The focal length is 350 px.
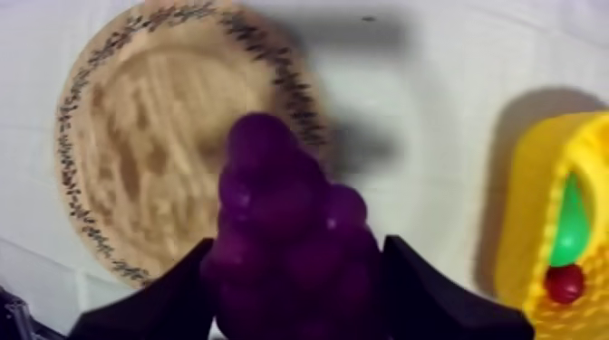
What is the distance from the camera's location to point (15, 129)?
32.4 cm

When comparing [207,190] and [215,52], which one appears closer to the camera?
[215,52]

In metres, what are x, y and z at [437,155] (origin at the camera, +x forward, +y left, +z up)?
(0.299, -0.108, 0.015)

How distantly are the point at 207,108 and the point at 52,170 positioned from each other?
0.728 ft

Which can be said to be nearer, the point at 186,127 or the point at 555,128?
the point at 555,128

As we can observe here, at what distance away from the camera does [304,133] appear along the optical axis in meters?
0.292

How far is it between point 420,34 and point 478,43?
2.19 inches

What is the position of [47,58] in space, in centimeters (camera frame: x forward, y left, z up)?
(30.6, 30.9, 13.1)

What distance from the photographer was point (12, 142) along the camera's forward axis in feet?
1.077

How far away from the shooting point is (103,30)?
28.9 cm

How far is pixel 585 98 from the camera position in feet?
0.911

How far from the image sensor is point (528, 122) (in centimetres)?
28.7

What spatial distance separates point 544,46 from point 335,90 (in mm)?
212

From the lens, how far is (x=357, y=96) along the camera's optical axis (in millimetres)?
294

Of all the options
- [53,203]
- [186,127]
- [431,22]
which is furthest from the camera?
[53,203]

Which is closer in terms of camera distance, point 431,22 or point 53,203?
point 431,22

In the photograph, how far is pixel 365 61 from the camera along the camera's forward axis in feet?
0.946

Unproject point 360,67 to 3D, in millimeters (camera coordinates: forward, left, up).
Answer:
(290, -39, 89)

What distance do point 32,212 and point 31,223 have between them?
17 mm

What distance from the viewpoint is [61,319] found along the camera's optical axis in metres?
0.371

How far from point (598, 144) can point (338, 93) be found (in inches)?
10.53

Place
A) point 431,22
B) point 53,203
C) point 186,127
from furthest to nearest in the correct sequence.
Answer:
point 53,203
point 186,127
point 431,22

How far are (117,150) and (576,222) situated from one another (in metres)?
0.446
